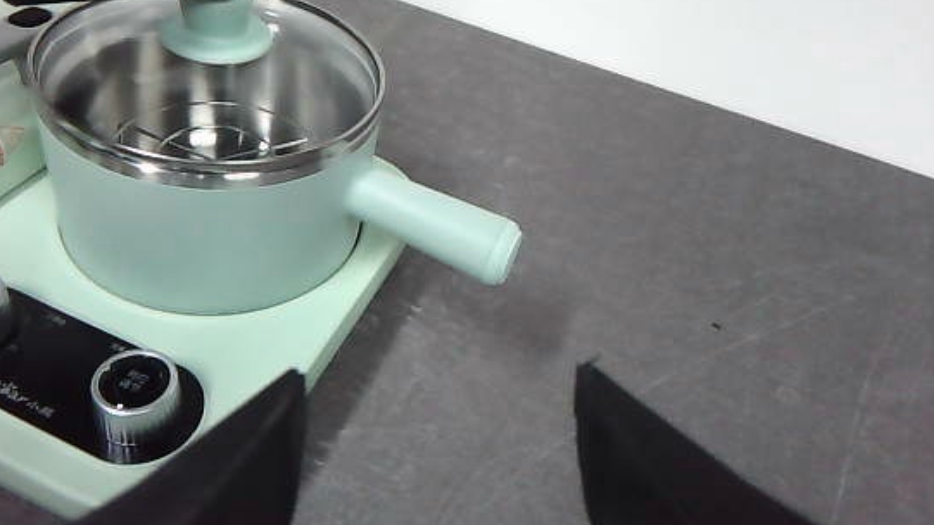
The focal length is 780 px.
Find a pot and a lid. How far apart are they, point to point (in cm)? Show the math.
Pot: pixel (214, 187), depth ≈ 31.9 cm
Lid: pixel (157, 114), depth ≈ 39.8 cm
Offset in the image plane ≈ 6.5 cm
Depth offset = 39.8 - 31.9 = 7.9 cm
Total distance = sqrt(offset in the image plane^2 + depth offset^2) = sqrt(6.5^2 + 7.9^2) = 10.2 cm
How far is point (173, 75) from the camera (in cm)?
39.0
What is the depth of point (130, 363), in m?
0.318
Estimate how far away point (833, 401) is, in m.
0.474
